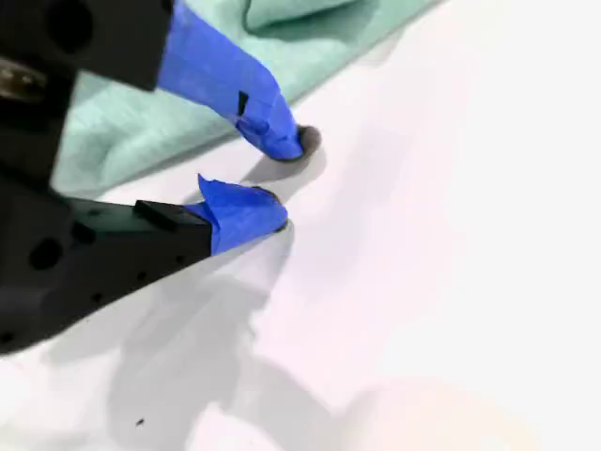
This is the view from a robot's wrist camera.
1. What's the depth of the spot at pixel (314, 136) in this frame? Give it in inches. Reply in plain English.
The camera sees the spot at pixel (314, 136) at a depth of 5 inches.
